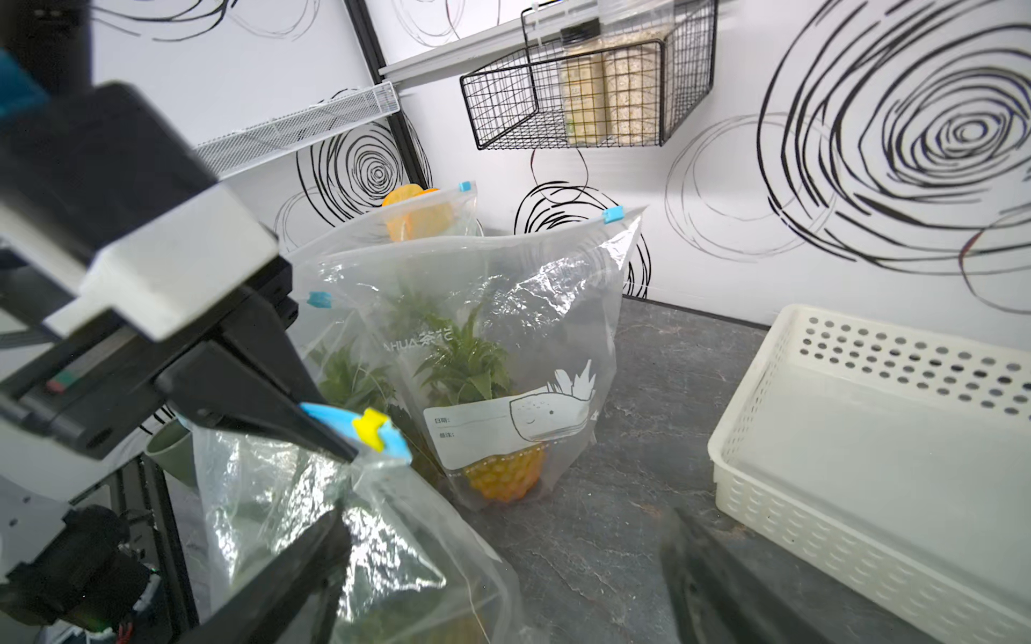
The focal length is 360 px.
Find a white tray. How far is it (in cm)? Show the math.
Position in the image: (871, 439)
Opposite edges: (859, 592), (913, 329)
Span in the image = sqrt((913 - 859)^2 + (592 - 329)^2) = 268 px
Physical span ≈ 25.7 cm
Distance = focal length * physical span / span in the image = 360 * 25.7 / 268 = 34.5 cm
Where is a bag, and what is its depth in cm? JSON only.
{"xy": [492, 316], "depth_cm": 30.2}
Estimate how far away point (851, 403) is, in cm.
41.0
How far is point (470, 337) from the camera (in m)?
0.31
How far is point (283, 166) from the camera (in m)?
0.72
